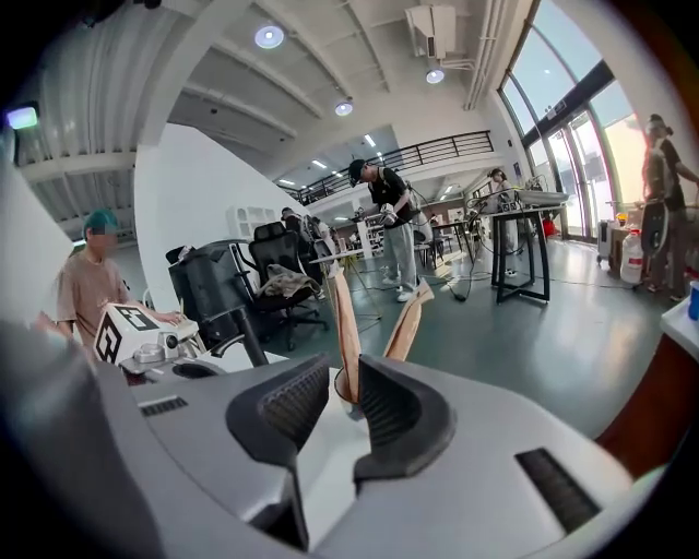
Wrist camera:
how far is it the point at 214,307 to the point at 282,159
Give it in m. No need to be exact.
7.7m
how far is it the point at 374,177 to the point at 326,308
Give it in m. No need to be exact.
1.6m
how far is it the point at 255,137 to the point at 404,259
Give it in m. No need to be exact.
7.5m
From the viewpoint of this shot, is the point at 404,259 under 0.8m away? Write 1 for yes and 0 for no.
0
Give me the range from the camera to the point at 478,325. Give it in m. No need to be exact.
1.0m
between the point at 282,159 and the point at 374,177 which is further from camera
the point at 282,159
